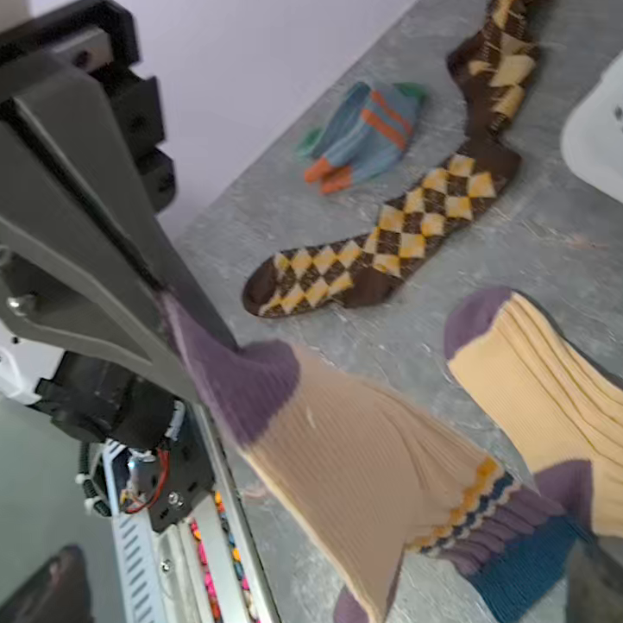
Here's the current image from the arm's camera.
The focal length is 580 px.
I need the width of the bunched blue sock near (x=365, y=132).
8.2 cm or so.
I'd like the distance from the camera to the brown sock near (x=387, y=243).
The depth is 53.8 cm.
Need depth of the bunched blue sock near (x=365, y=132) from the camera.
I'd estimate 57.8 cm.
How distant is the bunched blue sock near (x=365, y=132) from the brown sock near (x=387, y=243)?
About 11.2 cm, straight-line.
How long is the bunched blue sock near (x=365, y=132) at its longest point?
That's around 14.4 cm.
